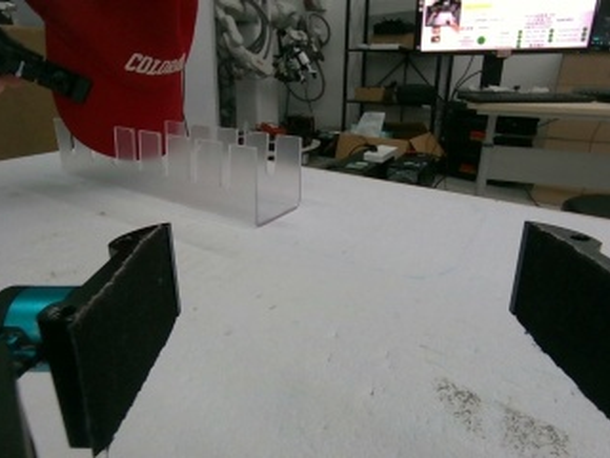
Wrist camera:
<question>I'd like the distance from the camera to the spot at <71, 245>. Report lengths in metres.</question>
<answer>0.316 m.</answer>
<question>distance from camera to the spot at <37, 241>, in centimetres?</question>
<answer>32.0 cm.</answer>
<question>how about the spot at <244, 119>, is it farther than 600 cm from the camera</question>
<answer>No.</answer>
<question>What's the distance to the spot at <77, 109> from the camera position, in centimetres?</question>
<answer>41.5 cm.</answer>
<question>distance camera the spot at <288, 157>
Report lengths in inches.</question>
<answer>15.1 in.</answer>
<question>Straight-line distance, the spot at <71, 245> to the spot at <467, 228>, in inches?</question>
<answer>12.7 in.</answer>
